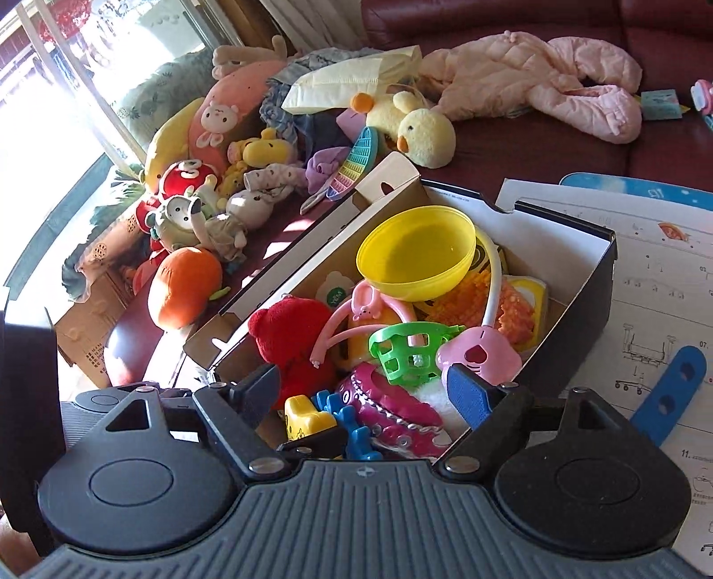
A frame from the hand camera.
what depth is the star toy at (307, 418) at
[mm] Digits only. Answer: 229
How far into the scene is pixel (522, 182), counting from the camera, in mm? Digits only. Answer: 434
In this image, which is closer: the box at (575, 307) or pixel (250, 196)? Answer: box at (575, 307)
I need to know which is nearer the camera, pixel (161, 161) or pixel (297, 408). Answer: pixel (297, 408)
Find the distance between pixel (121, 136) and the camera. [mm] Digits only. Answer: 991
